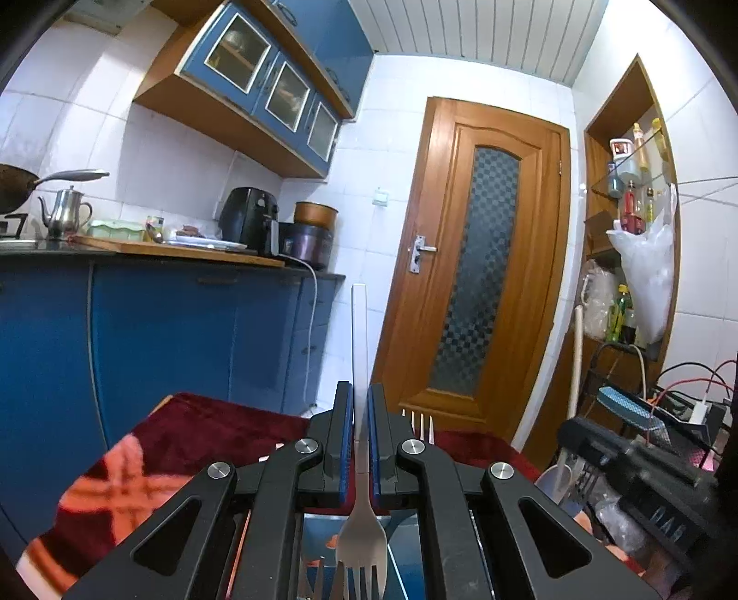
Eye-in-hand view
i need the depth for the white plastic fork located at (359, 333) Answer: roughly 13.6 centimetres
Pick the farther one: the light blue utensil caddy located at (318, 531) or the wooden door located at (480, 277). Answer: the wooden door
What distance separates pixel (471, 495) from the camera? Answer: roughly 6.4 centimetres
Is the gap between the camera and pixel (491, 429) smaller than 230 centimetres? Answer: yes
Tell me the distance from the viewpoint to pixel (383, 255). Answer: roughly 145.1 centimetres
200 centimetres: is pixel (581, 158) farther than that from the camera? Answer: no
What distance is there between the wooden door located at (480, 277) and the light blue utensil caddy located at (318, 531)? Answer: roughly 133.6 centimetres
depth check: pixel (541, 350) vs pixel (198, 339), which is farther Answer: pixel (541, 350)
